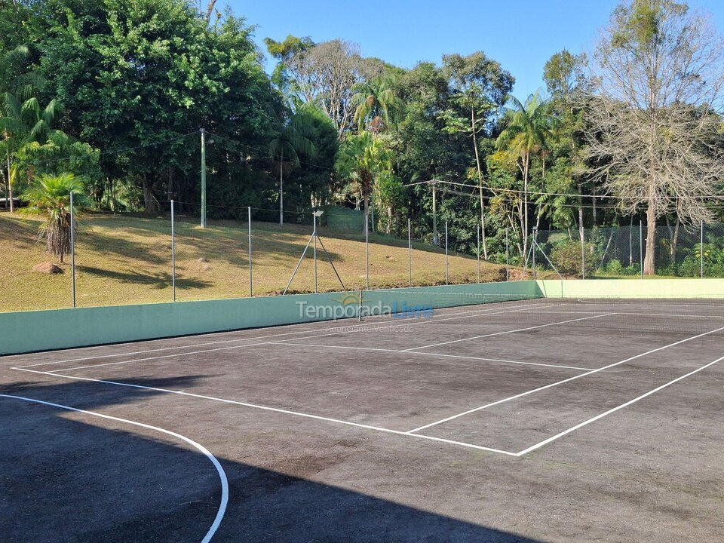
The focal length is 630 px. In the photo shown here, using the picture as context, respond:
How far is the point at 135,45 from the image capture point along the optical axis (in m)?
38.7

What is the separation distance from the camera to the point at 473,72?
5493cm

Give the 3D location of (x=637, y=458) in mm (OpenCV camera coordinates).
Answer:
(3229, 2195, 7384)

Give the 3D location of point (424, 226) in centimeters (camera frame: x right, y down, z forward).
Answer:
(573, -409, 5753)

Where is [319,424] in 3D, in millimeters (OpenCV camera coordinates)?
(-615, 2207, 9164)

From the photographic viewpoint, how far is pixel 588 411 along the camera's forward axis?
32.0 ft

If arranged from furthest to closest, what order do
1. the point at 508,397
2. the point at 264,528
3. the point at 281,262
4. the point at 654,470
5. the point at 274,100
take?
1. the point at 274,100
2. the point at 281,262
3. the point at 508,397
4. the point at 654,470
5. the point at 264,528

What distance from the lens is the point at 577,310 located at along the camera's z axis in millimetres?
30623

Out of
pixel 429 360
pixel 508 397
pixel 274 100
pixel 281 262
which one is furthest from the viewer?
pixel 274 100

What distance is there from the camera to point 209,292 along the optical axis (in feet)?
93.4

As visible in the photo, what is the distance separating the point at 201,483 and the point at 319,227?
45.1 m

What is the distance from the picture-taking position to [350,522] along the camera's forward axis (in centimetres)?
565

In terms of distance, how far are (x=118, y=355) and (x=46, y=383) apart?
419 cm

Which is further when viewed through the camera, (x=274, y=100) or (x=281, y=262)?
(x=274, y=100)

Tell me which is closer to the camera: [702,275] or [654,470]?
[654,470]

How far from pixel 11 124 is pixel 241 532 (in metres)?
36.4

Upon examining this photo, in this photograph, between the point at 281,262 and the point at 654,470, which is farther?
the point at 281,262

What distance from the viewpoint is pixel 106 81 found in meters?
37.7

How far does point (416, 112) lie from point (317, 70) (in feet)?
52.5

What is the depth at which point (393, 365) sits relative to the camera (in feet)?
47.8

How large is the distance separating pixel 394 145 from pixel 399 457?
51080 millimetres

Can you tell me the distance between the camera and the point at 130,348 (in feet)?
61.5

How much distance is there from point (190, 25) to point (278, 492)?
135ft
